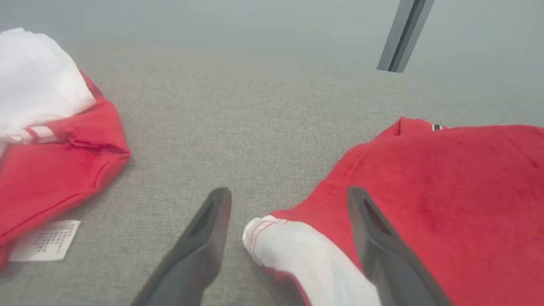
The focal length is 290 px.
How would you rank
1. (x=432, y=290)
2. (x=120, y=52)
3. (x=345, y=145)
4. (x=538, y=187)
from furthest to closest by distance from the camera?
1. (x=120, y=52)
2. (x=345, y=145)
3. (x=538, y=187)
4. (x=432, y=290)

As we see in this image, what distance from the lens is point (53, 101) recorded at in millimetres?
243

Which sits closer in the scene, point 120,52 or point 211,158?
point 211,158

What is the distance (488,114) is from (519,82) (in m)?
0.532

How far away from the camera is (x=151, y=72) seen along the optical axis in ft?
1.083

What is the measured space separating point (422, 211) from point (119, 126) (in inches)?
8.79

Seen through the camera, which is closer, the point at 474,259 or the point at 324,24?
the point at 474,259

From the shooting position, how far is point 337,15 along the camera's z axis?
62.9 centimetres

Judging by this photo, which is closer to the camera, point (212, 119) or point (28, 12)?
point (212, 119)

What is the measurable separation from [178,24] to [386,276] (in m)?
0.709

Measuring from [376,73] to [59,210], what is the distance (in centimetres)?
36.6

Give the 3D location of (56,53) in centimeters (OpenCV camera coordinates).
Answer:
(-17.7, -8.2, 25.5)

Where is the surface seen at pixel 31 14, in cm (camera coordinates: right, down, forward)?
(-51.9, -30.0, 66.9)

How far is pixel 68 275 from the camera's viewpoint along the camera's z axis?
0.160m

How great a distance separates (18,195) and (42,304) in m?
0.067

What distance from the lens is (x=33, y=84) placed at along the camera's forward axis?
0.781 feet

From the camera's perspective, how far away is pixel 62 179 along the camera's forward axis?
0.191 metres

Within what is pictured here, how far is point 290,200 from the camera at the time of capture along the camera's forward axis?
20.4 cm

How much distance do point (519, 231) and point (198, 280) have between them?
157mm

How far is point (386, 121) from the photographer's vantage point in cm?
28.6

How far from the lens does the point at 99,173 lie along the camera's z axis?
0.639 feet

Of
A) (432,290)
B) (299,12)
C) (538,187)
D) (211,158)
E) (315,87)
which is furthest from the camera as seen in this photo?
(299,12)

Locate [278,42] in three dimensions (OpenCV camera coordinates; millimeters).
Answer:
(16, -246, 674)
